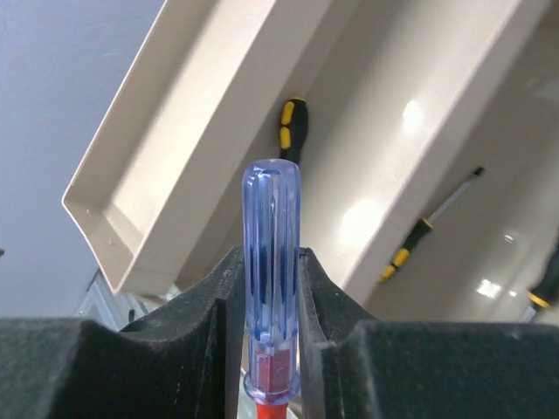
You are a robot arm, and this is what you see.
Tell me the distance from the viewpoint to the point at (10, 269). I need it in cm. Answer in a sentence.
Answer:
The z-distance from the camera to the point at (10, 269) is 66.8 centimeters.
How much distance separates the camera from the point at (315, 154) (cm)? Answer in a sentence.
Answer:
From where the picture was taken, the point at (315, 154) is about 33.7 centimeters away.
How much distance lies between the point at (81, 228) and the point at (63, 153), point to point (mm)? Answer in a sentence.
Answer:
The real-world distance between the point at (81, 228) and the point at (63, 153) is approximately 351 millimeters.
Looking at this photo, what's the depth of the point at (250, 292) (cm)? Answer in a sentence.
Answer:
Seen from the camera, the point at (250, 292) lies at a depth of 13.7 centimeters.
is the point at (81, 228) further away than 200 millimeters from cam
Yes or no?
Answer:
Yes
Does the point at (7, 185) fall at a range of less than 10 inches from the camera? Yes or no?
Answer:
No
